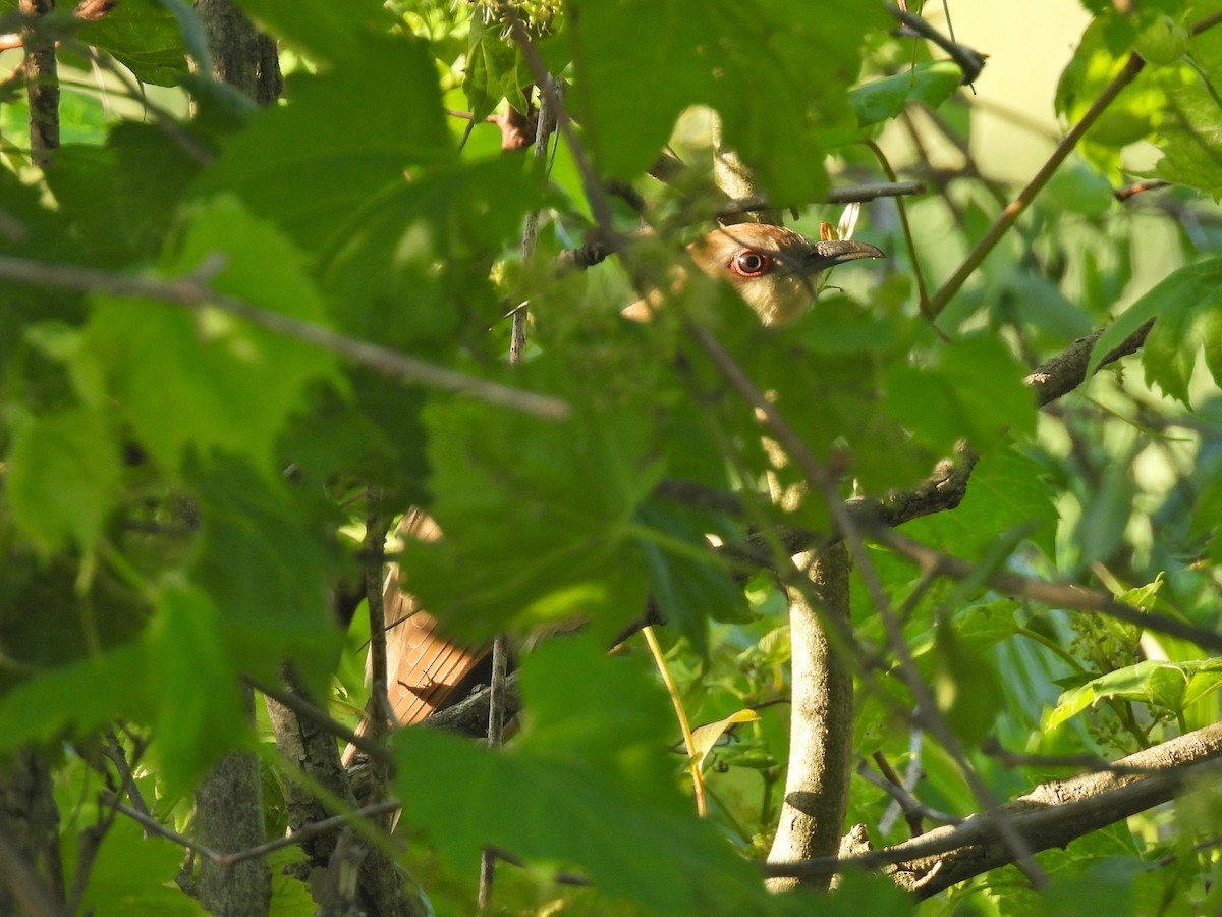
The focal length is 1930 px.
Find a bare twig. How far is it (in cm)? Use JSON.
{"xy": [259, 848], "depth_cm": 54.6}
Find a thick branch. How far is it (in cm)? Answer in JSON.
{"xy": [818, 722], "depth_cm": 71.8}
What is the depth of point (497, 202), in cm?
47.1
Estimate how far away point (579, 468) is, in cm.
45.6
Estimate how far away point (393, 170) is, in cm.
47.2
